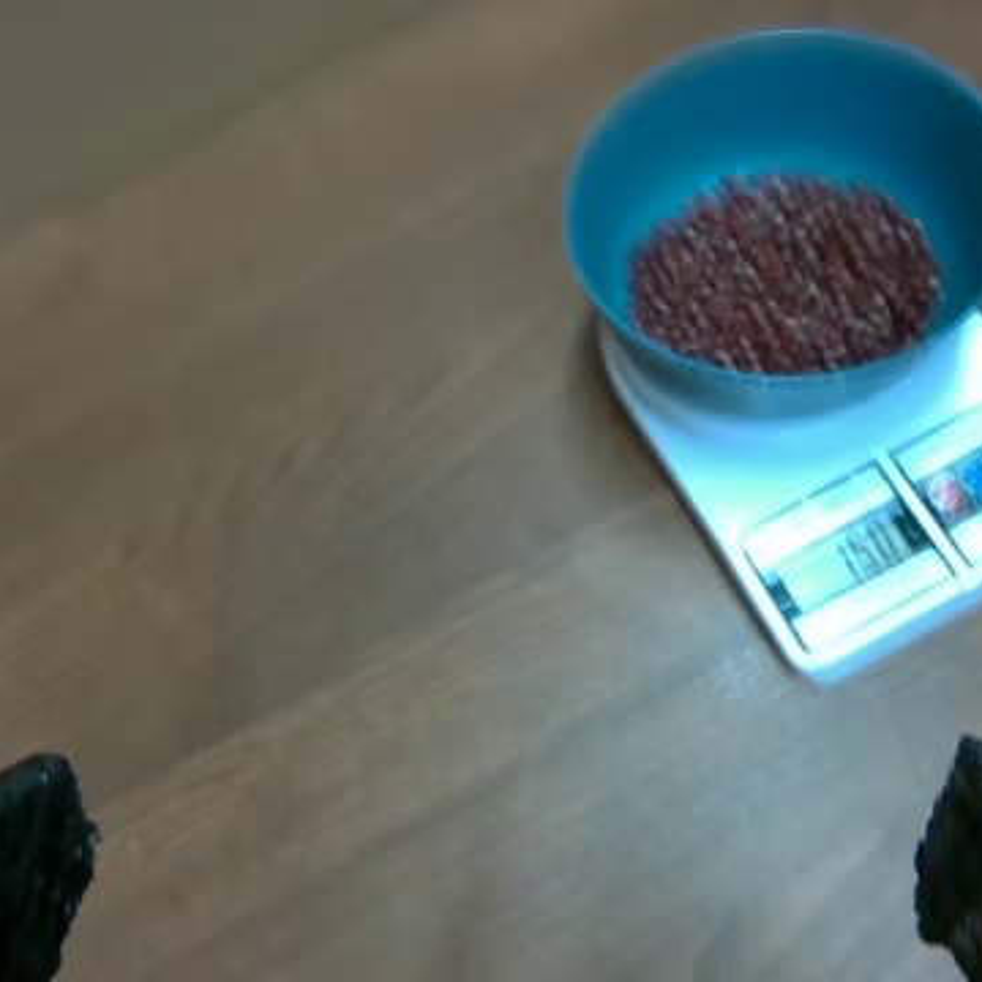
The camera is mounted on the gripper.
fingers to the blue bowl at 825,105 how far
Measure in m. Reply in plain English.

The distance from the fingertips to the blue bowl at 825,105 is 0.373 metres.

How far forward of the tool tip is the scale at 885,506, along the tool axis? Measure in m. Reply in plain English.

The approach depth from the fingertips to the scale is about 0.252 metres.

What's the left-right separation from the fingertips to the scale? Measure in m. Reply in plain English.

Seen from the wrist camera, the scale is offset from the fingertips by 0.149 metres to the right.

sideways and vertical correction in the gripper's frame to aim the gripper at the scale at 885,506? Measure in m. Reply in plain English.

The in-plane displacement from the gripper axis to the scale at 885,506 amounts to 0.149 metres to the right and 0.092 metres down.

